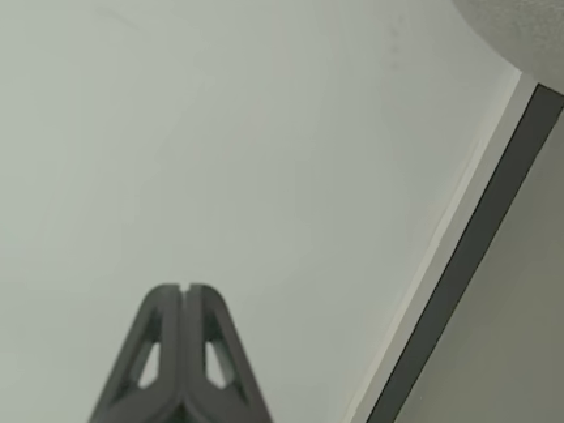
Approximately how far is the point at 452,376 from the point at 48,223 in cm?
51.8

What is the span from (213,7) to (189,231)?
23.0cm

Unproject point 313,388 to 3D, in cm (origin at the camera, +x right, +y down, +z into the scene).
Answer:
(3.9, 22.6, 81.3)

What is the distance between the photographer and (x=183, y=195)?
0.669 metres

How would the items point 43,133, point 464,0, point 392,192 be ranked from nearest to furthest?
1. point 464,0
2. point 43,133
3. point 392,192

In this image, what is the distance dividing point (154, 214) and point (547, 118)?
17.05 inches

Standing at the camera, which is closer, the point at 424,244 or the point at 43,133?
the point at 43,133

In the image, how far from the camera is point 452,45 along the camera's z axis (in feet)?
2.215

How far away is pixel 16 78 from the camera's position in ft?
1.909

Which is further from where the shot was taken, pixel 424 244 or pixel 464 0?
pixel 424 244

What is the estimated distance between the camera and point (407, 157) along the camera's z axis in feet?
2.339

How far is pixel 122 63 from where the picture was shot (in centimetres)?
60.2

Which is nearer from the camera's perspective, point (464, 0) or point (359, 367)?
point (464, 0)

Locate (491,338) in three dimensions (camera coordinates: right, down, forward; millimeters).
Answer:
(237, 147, 760)

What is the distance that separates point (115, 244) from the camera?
0.672 meters

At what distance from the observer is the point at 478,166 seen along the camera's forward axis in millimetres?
732

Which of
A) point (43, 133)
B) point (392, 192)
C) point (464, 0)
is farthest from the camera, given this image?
point (392, 192)

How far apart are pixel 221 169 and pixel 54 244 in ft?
0.643

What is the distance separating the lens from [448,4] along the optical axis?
2.159ft

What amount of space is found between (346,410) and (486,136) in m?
0.384

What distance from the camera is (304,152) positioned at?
2.240ft

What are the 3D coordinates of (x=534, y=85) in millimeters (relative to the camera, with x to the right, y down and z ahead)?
(256, -129, 706)

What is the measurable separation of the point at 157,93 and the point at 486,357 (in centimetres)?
47.7
